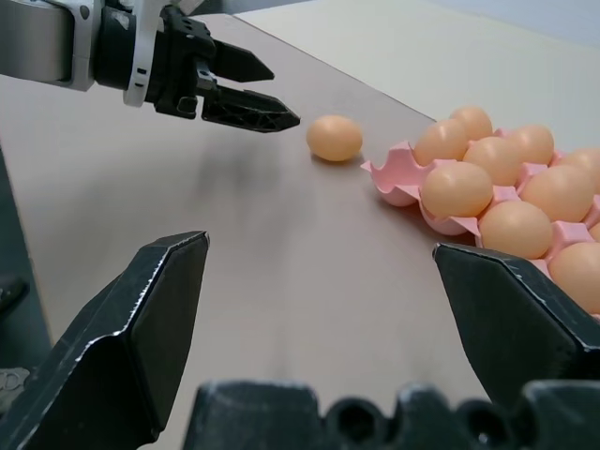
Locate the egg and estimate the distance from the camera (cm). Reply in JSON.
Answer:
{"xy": [335, 138], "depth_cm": 31.6}

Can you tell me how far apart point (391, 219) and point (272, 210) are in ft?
0.303

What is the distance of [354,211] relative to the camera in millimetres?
291

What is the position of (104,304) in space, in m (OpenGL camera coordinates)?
(-0.032, -0.013, -0.062)

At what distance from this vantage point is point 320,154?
1.060 ft

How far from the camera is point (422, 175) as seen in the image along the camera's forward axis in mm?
287

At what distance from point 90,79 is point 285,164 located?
0.166 m

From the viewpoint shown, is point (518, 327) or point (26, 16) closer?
point (518, 327)

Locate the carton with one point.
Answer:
(398,183)

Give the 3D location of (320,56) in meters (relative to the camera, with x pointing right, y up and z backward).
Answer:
(0.037, 0.247, -0.540)

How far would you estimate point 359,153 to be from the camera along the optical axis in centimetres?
35.2

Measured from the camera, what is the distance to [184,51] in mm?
231

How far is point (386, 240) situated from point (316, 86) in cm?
27.4

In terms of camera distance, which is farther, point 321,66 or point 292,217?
point 321,66

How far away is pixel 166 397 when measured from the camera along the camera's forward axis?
0.070 m

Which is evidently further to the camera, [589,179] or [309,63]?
[309,63]

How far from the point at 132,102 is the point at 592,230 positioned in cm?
30.1

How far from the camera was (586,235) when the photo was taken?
0.218m

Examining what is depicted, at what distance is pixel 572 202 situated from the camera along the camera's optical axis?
0.232 m
